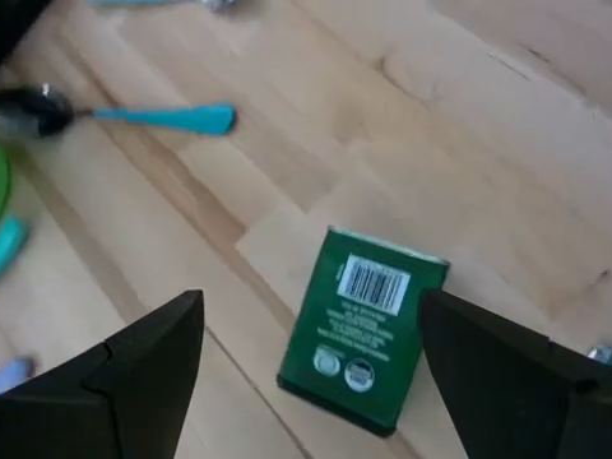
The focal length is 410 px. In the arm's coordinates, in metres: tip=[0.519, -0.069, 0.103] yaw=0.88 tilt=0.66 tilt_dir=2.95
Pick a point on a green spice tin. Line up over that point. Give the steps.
Green spice tin: at (364, 328)
Where the gripper would land: (363, 312)
Offset right in the picture: about 0.000 m
Offset up in the picture: about -0.006 m
Picture right, in the arm's axes = (cos(yaw), sin(yaw)) = (cos(0.88), sin(0.88)) = (0.637, 0.771)
Picture up, in the arm's axes = (-sin(yaw), cos(yaw)) = (-0.771, 0.637)
Move = offset right * picture right + offset up * picture up = 0.000 * (0.637, 0.771) + (-0.006) * (-0.771, 0.637) = (0.005, -0.004) m
Target = tip + move = (0.519, -0.069) + (0.005, -0.004) = (0.524, -0.073) m
Distance to move = sqrt(0.005^2 + (-0.004)^2) = 0.006 m
Lined up before the move (within 0.02 m)? 0.006 < 0.02, so yes
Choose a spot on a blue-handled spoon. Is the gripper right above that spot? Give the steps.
Blue-handled spoon: at (117, 115)
Where the gripper would land: (363, 312)
Offset right in the picture: about -0.170 m
Offset up in the picture: about 0.143 m
Picture right, in the arm's axes = (cos(yaw), sin(yaw)) = (cos(0.88), sin(0.88)) = (0.637, 0.771)
Picture up, in the arm's axes = (-sin(yaw), cos(yaw)) = (-0.771, 0.637)
Move = offset right * picture right + offset up * picture up = -0.170 * (0.637, 0.771) + 0.143 * (-0.771, 0.637) = (-0.219, -0.040) m
Target = tip + move = (0.519, -0.069) + (-0.219, -0.040) = (0.300, -0.109) m
Distance to move = sqrt((-0.219)^2 + (-0.040)^2) = 0.223 m
Lined up (within 0.02 m)? 0.223 >= 0.02, so no
